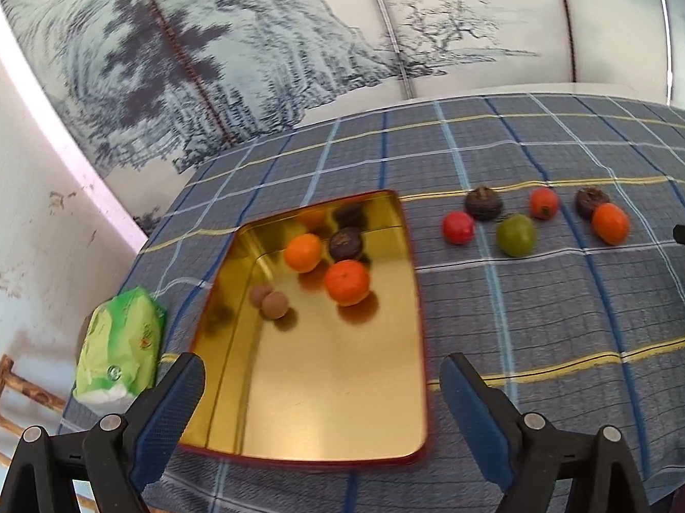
Q1. Suppose the red tomato at 458,225 and the orange at 345,278 swapped spots. In the image, which side of the orange at 345,278 would the red tomato at 458,225 then be on: left or right?
A1. left

Q2. If you covered the half of the photo that does show the dark fruit at 484,204, which half would stay visible, right or left?
A2. left

Q3. Would someone be mistaken to describe the gold tin tray at 325,384 as bigger than the red tomato at 458,225?
A3. no

Q4. If the robot exchanged the positions of the orange at 345,278 and the dark fruit at 484,204, would the dark fruit at 484,204 appear on the left or right of the orange at 345,278?
A4. left

Q5. Claim one says the orange at 345,278 is the smaller object; claim two says the gold tin tray at 325,384 is the smaller object. Which is right, claim one or claim two?
A5. claim one

